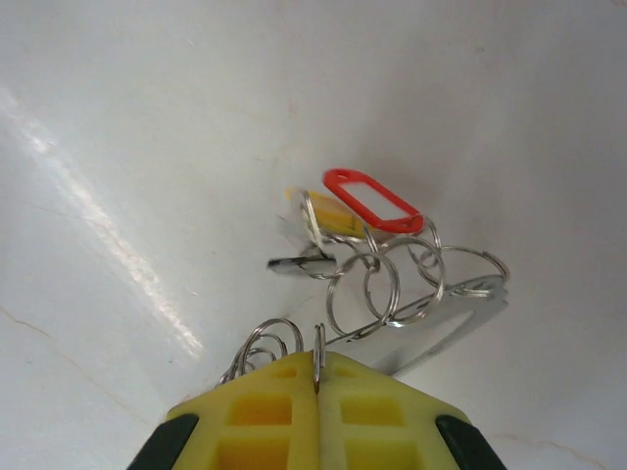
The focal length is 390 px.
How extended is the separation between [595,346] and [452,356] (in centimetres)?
9.3

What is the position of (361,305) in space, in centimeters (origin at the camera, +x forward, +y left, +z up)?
(21.2, -2.8, -3.9)

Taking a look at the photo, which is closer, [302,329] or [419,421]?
[419,421]

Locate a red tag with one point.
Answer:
(372, 201)

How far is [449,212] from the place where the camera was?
0.205 metres

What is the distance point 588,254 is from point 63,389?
0.991 feet

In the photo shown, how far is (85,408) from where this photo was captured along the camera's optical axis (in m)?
0.208

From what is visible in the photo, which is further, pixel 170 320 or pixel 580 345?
pixel 580 345

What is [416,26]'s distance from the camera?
181 mm

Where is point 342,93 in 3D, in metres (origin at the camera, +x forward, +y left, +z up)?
(0.185, -0.015, 0.068)

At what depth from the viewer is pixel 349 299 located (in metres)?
0.210

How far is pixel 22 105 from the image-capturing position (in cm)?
17.0

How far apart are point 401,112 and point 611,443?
262 millimetres

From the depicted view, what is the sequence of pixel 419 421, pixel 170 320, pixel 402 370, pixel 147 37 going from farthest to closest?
pixel 402 370 > pixel 170 320 > pixel 147 37 > pixel 419 421

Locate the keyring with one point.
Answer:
(318, 355)

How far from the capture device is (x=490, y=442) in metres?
0.245

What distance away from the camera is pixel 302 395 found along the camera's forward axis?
0.230ft

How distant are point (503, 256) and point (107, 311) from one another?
0.215m

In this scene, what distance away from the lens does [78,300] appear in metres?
0.194
